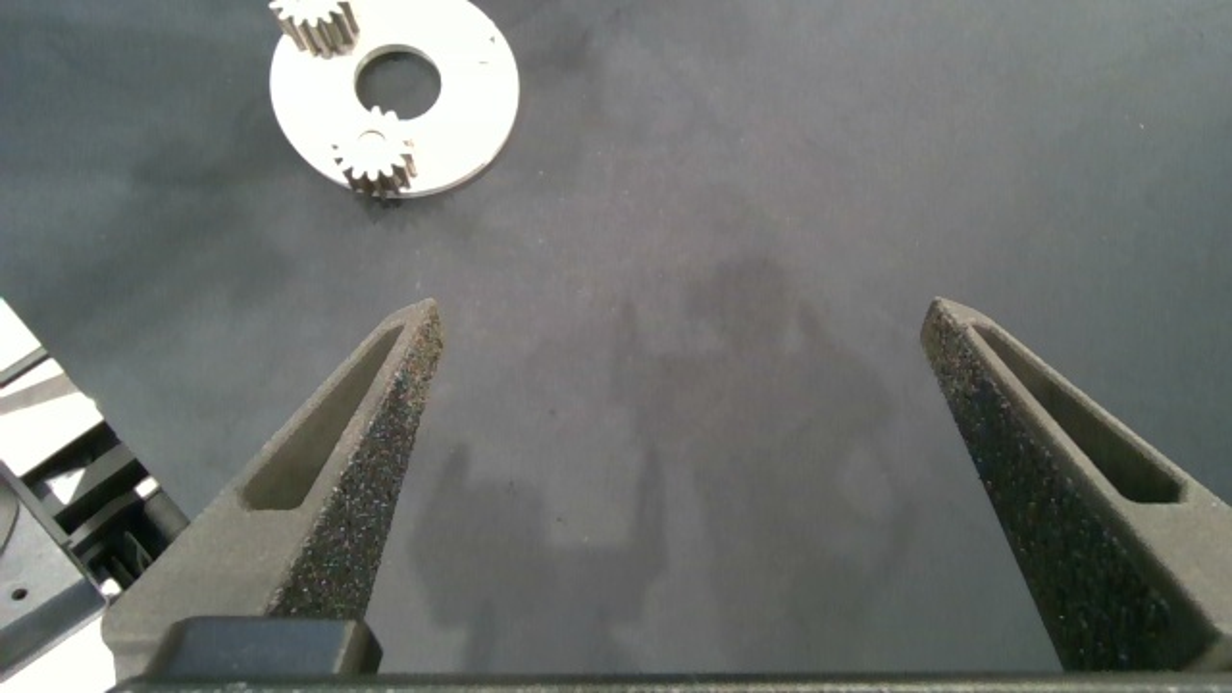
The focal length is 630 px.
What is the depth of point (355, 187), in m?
0.349
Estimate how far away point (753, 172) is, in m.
0.395
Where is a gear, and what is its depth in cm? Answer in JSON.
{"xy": [374, 156], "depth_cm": 34.1}
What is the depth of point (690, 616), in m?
0.339
